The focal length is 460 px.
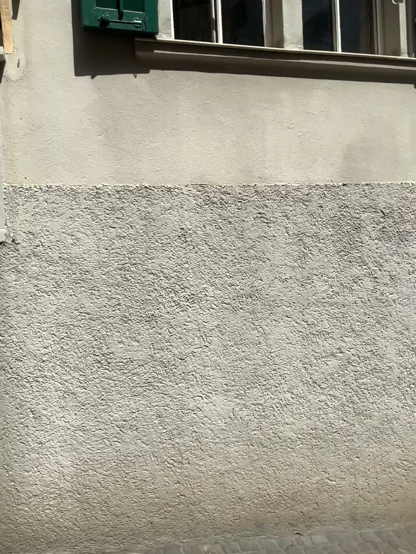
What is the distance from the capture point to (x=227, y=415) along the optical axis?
2.59m

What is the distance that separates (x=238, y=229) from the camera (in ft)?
8.46

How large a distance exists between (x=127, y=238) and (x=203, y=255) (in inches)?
16.5

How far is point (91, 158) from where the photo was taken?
237 cm

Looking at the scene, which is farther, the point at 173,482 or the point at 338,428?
the point at 338,428

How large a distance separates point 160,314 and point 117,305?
23cm

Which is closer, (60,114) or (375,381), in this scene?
(60,114)

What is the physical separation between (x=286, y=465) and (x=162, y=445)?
752 mm

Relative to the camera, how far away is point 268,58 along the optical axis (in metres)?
2.59

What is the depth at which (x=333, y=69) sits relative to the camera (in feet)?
8.79

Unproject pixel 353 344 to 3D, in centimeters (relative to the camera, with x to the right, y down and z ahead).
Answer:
(87, 42, 279)

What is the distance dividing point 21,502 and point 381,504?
2.10 m

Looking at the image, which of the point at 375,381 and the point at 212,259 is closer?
the point at 212,259

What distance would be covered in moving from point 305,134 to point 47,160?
1.43 m

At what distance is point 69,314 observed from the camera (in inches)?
92.7

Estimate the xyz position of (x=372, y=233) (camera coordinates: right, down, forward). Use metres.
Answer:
(0.99, -0.25, 2.80)

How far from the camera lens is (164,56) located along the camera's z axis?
244 centimetres

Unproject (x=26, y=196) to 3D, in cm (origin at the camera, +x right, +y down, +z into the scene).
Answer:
(-90, -39, 229)

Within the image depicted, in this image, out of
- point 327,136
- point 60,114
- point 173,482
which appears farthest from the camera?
point 327,136

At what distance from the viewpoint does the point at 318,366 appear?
274 cm

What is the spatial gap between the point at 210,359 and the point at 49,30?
6.15 ft

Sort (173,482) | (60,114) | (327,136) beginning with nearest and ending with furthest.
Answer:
1. (60,114)
2. (173,482)
3. (327,136)

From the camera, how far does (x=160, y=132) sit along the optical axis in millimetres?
2457
